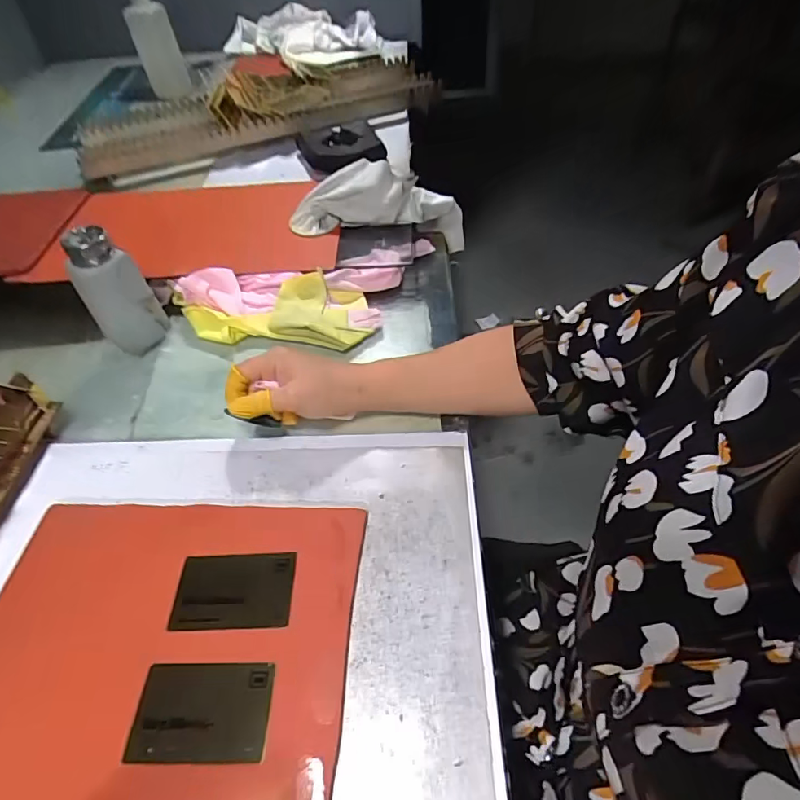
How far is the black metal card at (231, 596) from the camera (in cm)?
35.2
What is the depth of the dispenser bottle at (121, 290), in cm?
50.3
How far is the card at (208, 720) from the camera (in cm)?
30.3
